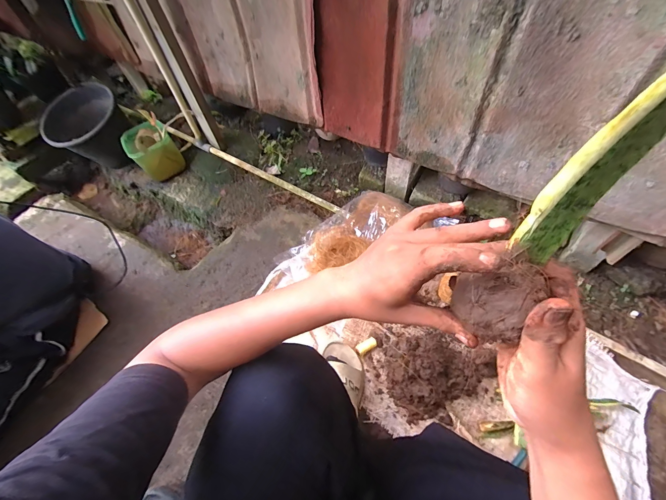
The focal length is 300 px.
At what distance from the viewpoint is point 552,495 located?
214mm

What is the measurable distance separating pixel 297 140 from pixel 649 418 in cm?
129.9

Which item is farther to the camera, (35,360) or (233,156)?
(233,156)

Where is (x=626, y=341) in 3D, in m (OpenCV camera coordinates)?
(0.714, 0.221, 0.724)

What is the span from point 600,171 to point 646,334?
896mm

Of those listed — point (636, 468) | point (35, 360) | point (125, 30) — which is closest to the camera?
point (636, 468)

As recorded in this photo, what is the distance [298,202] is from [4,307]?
766 mm

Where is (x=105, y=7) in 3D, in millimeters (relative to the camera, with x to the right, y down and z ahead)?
(-763, -813, 997)

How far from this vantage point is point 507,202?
0.93 m

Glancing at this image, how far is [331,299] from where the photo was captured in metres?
0.28

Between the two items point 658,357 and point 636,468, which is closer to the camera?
point 636,468

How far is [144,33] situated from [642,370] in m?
1.56

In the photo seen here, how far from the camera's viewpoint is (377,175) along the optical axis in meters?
1.01

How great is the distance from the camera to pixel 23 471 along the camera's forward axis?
20.5 cm

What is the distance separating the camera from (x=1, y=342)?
635 mm

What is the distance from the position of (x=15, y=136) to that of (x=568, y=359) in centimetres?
158.0

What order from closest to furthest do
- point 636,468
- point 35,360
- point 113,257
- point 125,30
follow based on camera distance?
point 636,468, point 35,360, point 113,257, point 125,30

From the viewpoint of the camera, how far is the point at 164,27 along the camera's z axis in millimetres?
853

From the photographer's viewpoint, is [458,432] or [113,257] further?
[113,257]

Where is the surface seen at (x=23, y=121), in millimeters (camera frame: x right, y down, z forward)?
(-1102, -456, 1059)

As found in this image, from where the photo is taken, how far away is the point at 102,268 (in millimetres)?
968

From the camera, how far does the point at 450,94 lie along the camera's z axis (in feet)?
1.95

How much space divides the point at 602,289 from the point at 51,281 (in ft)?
4.62
